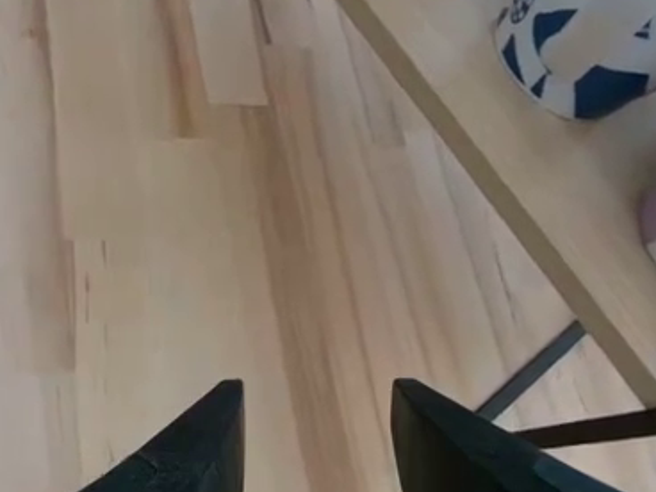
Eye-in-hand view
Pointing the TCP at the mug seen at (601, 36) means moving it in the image up.
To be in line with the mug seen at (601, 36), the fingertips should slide 4.0 in right.
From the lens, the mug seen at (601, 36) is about 7.7 in away.
